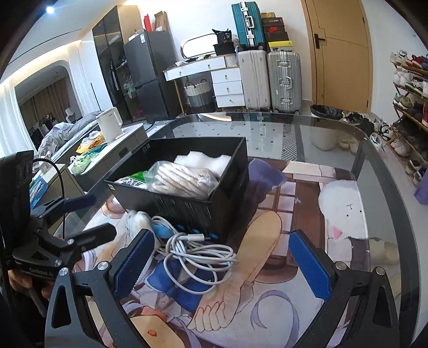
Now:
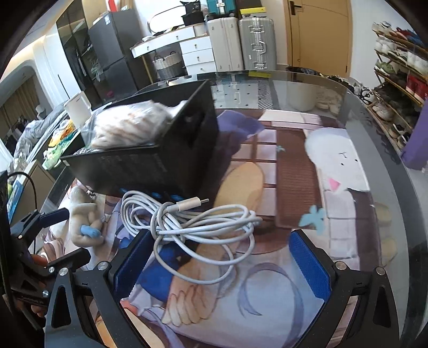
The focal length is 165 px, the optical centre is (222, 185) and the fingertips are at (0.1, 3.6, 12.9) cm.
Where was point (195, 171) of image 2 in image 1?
[229, 217]
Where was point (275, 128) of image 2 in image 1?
[295, 181]
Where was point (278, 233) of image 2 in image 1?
[287, 269]
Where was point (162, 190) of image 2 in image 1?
[203, 229]
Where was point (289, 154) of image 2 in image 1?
[304, 205]
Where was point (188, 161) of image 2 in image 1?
[226, 209]
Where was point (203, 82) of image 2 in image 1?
[241, 140]
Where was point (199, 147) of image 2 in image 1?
[234, 197]
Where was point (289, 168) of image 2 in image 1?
[302, 218]
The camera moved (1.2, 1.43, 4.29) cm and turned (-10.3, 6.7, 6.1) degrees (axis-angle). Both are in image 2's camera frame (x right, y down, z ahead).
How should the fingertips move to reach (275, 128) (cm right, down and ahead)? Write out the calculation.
Match in image 1: (295, 181)
Lens distortion: too large to triangulate
Depth ≈ 19.9 cm
Right of the camera ≈ 6.9 cm
Down from the camera ≈ -7.4 cm
Offset = (right, down, depth) - fingertips = (6.9, -7.4, 19.9) - (0.1, 3.6, 12.9) = (6.8, -11.0, 7.0) cm
Between the fingers? no
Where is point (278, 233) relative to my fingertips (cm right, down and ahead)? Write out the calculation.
Match in image 1: (287, 269)
Lens distortion: too large to triangulate
Depth ≈ 12.0 cm
Right of the camera ≈ 4.4 cm
Down from the camera ≈ 3.8 cm
Offset = (right, down, depth) - fingertips = (4.4, 3.8, 12.0) - (0.1, 3.6, 12.9) = (4.3, 0.2, -0.9) cm
Between the fingers? maybe
